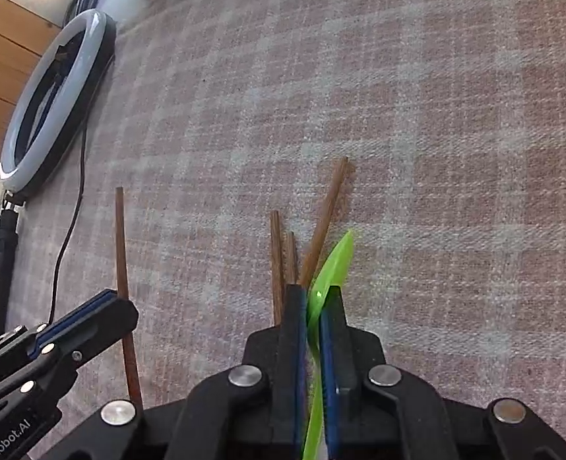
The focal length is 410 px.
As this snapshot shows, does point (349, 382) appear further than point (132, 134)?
No

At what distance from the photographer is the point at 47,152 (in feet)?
1.20

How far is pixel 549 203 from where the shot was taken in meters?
0.13

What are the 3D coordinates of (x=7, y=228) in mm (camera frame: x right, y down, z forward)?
(-349, 7, 429)

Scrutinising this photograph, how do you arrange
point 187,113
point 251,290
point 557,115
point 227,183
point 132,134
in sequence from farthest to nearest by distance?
point 132,134
point 187,113
point 227,183
point 251,290
point 557,115

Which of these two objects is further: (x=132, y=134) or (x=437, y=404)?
(x=132, y=134)

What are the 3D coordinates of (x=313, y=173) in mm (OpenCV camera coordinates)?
(15, -27, 196)

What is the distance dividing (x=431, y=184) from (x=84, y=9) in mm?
618

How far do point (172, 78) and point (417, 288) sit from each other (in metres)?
0.24

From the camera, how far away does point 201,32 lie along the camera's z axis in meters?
0.29

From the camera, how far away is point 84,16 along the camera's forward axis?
1.383 feet

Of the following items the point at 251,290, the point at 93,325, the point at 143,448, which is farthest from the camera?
the point at 251,290

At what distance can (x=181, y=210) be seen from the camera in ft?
0.82

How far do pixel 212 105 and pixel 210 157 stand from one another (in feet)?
0.13

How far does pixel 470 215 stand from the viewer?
0.15m

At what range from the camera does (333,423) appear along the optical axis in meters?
0.07

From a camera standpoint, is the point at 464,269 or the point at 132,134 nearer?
the point at 464,269

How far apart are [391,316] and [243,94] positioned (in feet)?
0.52

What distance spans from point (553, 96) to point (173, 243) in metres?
0.22

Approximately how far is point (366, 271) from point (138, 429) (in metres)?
0.12

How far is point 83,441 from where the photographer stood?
0.06 meters

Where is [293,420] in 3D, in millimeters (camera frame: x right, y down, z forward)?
(2, 38, 74)

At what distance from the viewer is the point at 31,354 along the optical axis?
0.17m
